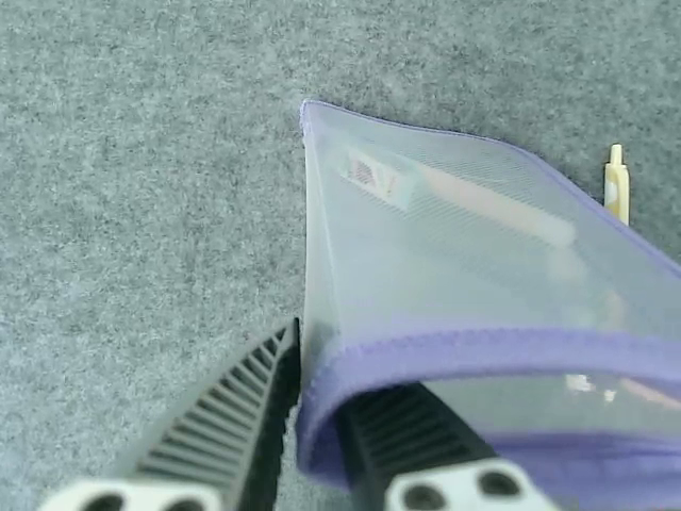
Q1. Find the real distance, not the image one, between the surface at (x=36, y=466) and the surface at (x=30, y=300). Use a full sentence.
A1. The real-world distance between the surface at (x=36, y=466) and the surface at (x=30, y=300) is approximately 9.2 cm.

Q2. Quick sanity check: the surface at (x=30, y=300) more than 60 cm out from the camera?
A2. No

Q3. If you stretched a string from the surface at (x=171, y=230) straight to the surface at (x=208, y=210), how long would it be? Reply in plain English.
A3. Straight-line distance, the surface at (x=171, y=230) to the surface at (x=208, y=210): 2.3 cm.

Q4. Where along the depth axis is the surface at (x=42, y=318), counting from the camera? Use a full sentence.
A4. In this image, the depth of the surface at (x=42, y=318) is roughly 27.0 cm.

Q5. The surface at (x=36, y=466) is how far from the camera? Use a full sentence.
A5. The distance between the lens and the surface at (x=36, y=466) is 26.5 cm.

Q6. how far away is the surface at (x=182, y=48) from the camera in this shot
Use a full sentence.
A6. In camera coordinates, the surface at (x=182, y=48) has a depth of 28.2 cm.

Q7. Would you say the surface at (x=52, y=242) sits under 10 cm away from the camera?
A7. No

